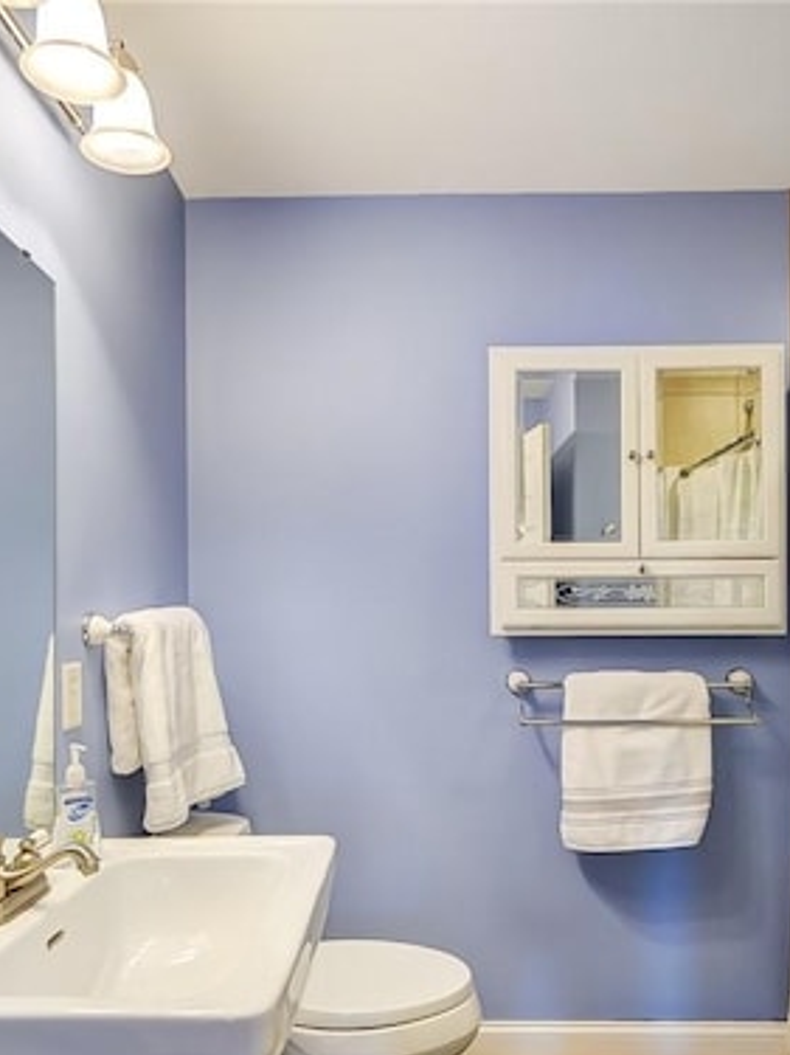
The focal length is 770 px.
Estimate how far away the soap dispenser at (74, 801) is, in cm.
129.9
